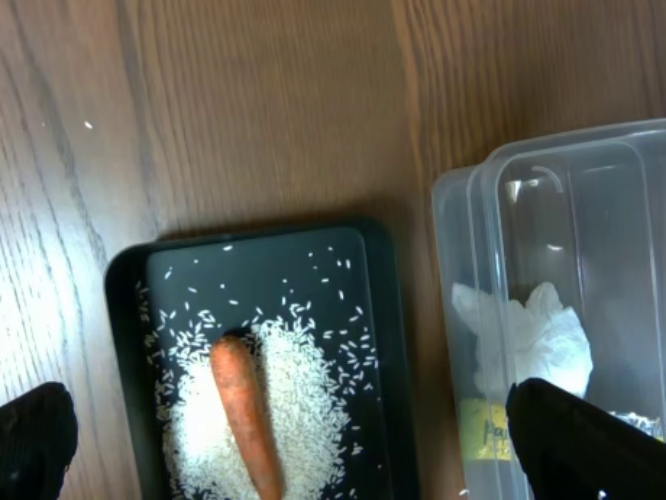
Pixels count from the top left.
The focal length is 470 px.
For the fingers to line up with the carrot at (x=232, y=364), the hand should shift 4 centimetres to the left.
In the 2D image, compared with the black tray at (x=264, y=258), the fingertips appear lower.
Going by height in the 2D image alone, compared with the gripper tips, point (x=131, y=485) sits lower.
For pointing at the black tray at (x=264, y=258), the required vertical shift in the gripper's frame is down.
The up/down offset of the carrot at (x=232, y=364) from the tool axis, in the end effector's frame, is 14 centimetres down.
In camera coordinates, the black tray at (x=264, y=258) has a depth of 34 centimetres.
